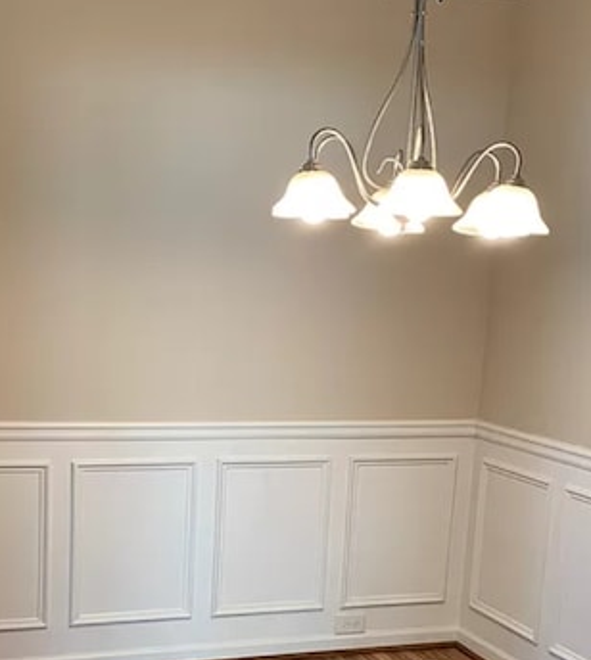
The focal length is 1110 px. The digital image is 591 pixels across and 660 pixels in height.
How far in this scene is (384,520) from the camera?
4540 millimetres

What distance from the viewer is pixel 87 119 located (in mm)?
4000

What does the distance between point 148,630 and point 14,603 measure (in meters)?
0.53

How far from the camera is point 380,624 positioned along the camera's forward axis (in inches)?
180

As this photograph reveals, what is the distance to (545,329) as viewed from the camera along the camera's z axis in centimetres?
424

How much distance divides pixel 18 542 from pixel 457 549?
1828 mm

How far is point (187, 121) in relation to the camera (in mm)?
4124

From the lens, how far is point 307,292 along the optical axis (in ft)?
14.2

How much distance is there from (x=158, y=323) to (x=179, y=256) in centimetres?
26

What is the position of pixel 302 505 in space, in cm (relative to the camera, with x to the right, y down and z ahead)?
(3, 70, 441)

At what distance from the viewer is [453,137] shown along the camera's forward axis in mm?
4488

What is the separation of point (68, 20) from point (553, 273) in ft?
6.46

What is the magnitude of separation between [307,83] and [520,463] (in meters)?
1.67

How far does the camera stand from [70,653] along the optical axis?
13.5 ft

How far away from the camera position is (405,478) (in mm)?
4553

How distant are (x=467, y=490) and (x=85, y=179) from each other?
2.00 m

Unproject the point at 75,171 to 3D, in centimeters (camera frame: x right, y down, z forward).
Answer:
(-78, -56, 400)

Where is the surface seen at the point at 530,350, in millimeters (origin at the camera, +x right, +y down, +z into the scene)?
(911, 81, 4334)
